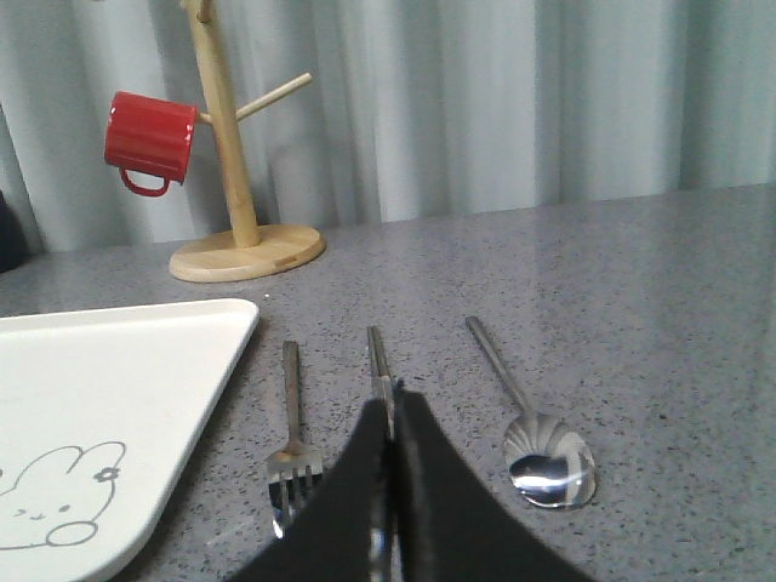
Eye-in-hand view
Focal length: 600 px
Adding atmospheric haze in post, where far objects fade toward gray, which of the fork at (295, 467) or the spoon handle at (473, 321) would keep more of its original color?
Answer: the fork
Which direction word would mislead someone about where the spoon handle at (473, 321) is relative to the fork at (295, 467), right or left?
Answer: left
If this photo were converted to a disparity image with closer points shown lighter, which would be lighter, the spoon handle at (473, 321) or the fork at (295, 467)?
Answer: the fork
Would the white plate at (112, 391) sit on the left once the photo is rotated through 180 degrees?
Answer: no
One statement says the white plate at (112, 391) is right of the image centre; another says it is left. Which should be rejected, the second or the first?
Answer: the first
